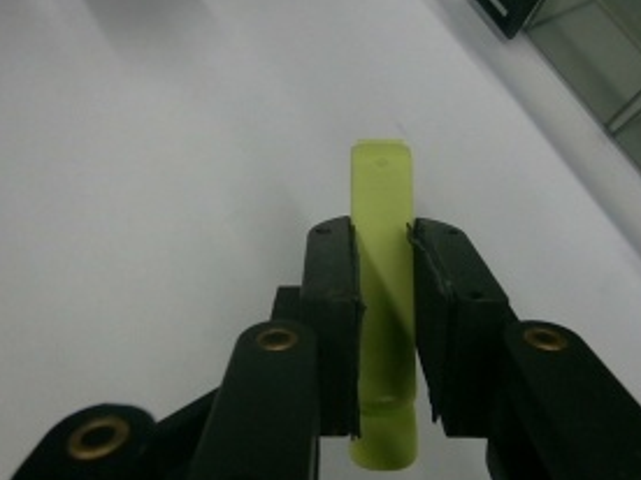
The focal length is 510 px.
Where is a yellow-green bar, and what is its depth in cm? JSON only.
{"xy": [384, 451], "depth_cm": 9.2}
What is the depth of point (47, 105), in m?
0.155
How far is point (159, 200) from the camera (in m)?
0.148
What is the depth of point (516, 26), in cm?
17.0
